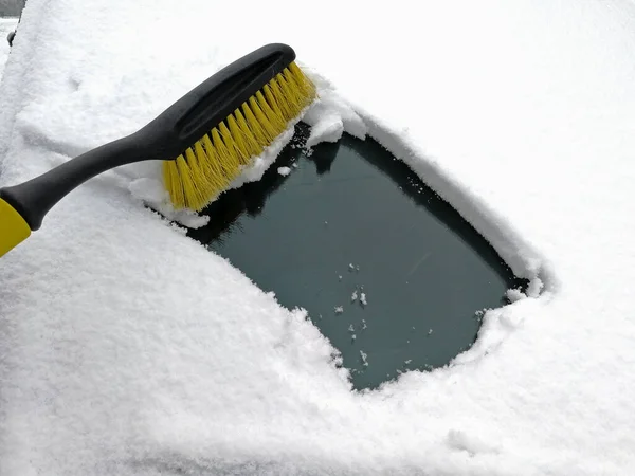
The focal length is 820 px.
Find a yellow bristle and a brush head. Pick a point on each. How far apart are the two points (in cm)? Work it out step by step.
Yellow bristle: at (236, 140), depth ≈ 92.5 cm
Brush head: at (230, 123), depth ≈ 91.8 cm
Gap in the image plane ≈ 1.9 cm
Depth gap = 92.5 − 91.8 = 0.7 cm
Total distance = √(gap in the image plane² + depth gap²) = √(1.9² + 0.7²) = 2.0 cm
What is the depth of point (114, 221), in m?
0.840
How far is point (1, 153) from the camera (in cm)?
88.6
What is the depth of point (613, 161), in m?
0.973
